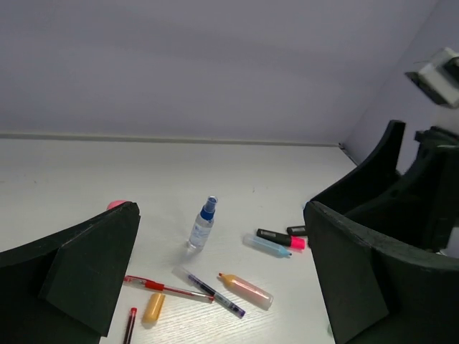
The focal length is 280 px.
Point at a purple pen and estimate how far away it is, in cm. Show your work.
Pixel: (179, 271)
Edge pixels: (175, 268), (244, 314)
Size in the image = sqrt((244 - 175)^2 + (314 - 268)^2) = 83 px
True size: about 13.8 cm
Depth = focal length * true size / size in the image = 280 * 13.8 / 83 = 46.6 cm
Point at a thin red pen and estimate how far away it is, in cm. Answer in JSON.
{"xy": [130, 329], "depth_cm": 38.8}
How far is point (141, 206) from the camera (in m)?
0.566
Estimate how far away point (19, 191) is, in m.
0.505
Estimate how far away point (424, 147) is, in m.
0.185
